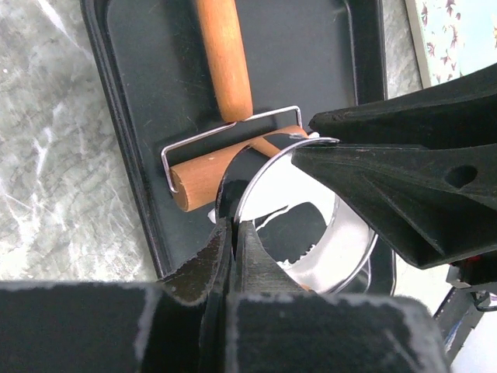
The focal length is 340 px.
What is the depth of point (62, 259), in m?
0.20
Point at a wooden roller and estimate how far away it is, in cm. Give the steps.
Position in the image: (224, 42)
Endpoints: (208, 62), (244, 55)
Span in pixels = √((244 - 208)² + (62 - 55)²) = 37 px
Real span ≈ 2.3 cm
Depth = focal length × real span / span in pixels = 340 × 2.3 / 37 = 21.1 cm
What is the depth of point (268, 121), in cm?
26.6
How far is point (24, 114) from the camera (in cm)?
17.7
